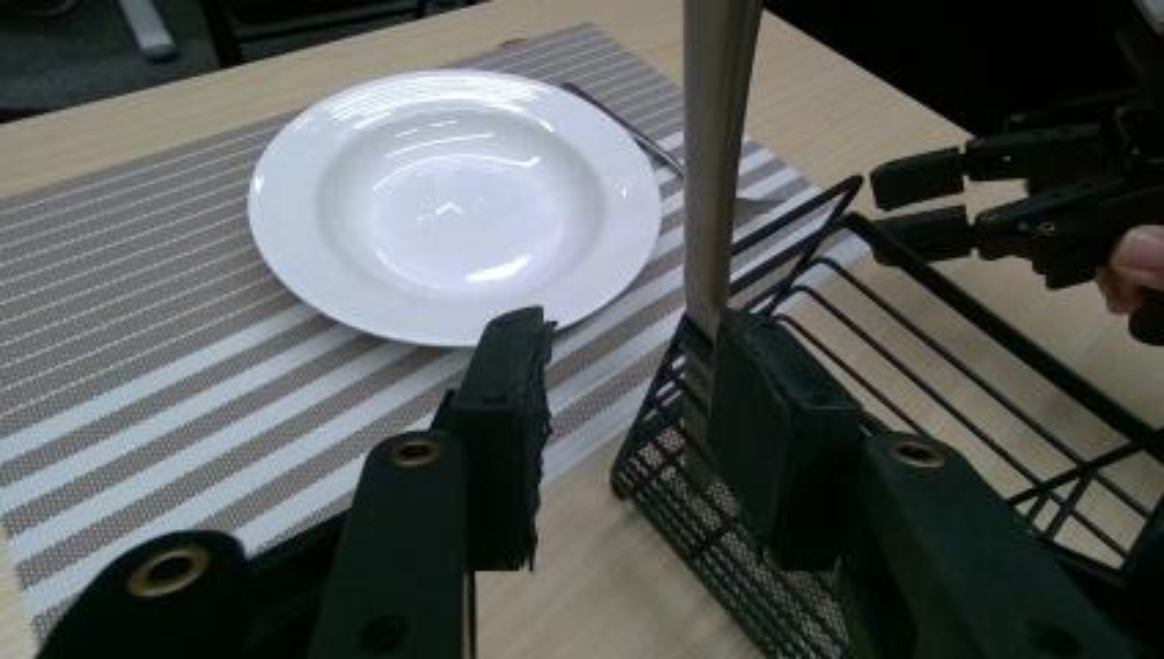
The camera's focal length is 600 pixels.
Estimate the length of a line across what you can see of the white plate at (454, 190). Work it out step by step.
True size ~ 20.6 cm
Edges: (251, 207), (660, 207)
Apparent size = 660 - 251 = 409 px
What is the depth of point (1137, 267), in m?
0.217
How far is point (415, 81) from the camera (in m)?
0.363
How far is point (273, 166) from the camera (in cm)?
30.6
